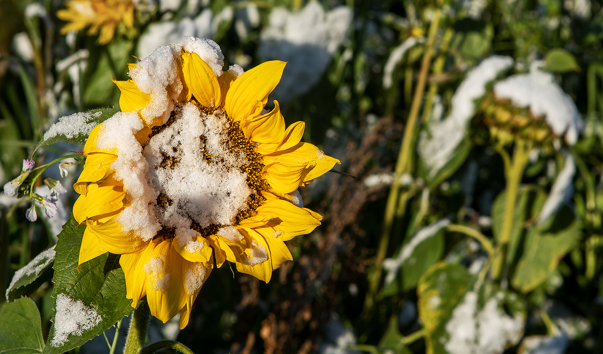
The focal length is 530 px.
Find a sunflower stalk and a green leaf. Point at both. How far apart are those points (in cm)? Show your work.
Sunflower stalk: pixel (403, 165), depth ≈ 58.3 cm
Green leaf: pixel (546, 249), depth ≈ 56.8 cm
Difference across the image ≈ 17.4 cm
Depth difference = 58.3 − 56.8 = 1.5 cm
Distance = √(difference across the image² + depth difference²) = √(17.4² + 1.5²) = 17.5 cm
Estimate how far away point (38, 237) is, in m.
0.446
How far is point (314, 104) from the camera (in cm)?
59.0
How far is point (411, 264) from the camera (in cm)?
56.4
